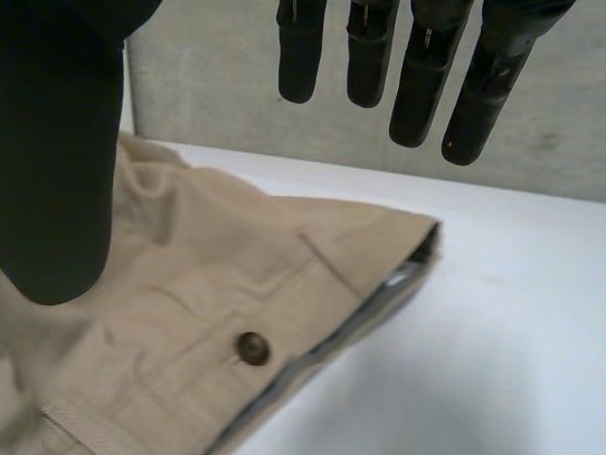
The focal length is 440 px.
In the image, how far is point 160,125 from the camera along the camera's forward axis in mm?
924

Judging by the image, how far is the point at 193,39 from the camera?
2.693ft

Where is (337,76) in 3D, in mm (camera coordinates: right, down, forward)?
(54, -241, 711)

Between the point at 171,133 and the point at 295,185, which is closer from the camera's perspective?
the point at 295,185

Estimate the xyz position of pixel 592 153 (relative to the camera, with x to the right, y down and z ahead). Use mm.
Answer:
(374, -95, 580)

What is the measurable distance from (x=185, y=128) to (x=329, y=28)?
1.185ft

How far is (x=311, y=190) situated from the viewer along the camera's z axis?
24.00 inches

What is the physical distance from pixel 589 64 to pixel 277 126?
0.462 meters

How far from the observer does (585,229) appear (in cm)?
49.0

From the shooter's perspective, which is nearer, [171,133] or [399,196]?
[399,196]

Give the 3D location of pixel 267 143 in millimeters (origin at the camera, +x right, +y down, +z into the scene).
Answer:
(-65, -153, 808)

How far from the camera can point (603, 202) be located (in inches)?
23.11

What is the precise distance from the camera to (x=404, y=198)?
0.576m

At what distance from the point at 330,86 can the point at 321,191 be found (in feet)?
0.724

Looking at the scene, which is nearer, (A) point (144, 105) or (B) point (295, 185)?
(B) point (295, 185)

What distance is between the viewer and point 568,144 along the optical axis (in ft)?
1.933

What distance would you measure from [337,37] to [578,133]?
0.368 meters

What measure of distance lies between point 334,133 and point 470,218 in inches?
11.96

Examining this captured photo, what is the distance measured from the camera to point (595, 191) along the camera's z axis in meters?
0.590

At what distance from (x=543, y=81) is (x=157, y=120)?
0.710 meters

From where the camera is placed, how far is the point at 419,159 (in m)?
0.687
